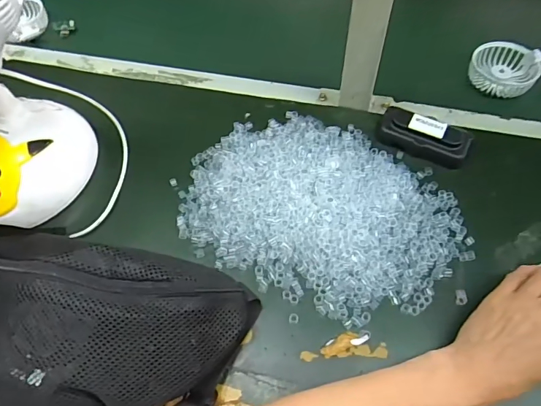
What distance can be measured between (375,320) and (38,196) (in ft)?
1.284

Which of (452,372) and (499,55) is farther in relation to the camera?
(499,55)

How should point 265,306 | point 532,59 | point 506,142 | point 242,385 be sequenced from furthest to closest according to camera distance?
point 532,59
point 506,142
point 265,306
point 242,385

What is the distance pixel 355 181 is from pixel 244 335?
203 mm

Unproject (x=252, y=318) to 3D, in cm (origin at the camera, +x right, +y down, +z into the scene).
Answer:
(-1.7, 11.3, 41.1)

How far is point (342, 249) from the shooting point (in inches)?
16.88

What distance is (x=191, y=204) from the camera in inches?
18.86

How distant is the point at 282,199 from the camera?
1.509 feet

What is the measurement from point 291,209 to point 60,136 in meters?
0.289

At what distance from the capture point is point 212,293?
379mm

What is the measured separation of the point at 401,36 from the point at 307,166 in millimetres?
650

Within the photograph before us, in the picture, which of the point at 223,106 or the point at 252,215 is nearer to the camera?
the point at 252,215

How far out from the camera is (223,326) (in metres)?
0.380

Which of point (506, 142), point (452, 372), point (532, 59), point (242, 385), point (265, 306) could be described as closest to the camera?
point (452, 372)

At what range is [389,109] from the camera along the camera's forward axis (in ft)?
1.718

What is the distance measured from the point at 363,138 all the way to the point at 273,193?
5.59 inches

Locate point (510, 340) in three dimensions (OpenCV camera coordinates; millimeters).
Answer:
(197, 113, 345)

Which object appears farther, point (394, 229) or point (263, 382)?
point (394, 229)

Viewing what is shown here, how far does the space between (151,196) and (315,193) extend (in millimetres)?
191

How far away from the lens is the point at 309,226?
443 millimetres

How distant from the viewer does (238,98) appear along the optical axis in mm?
573

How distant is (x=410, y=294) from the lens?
0.419 metres

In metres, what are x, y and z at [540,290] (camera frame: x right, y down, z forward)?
(0.232, 0.075, 0.361)
